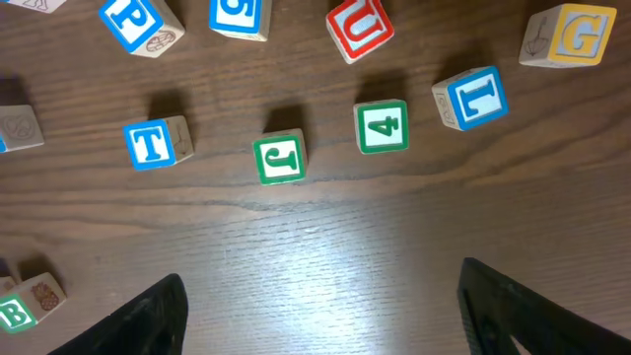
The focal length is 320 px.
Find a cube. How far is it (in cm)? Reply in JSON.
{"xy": [159, 141], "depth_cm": 20.5}
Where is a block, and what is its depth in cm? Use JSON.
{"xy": [568, 31], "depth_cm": 17.8}
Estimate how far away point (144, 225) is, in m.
0.256
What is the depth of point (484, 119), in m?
0.191
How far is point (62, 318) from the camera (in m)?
0.285
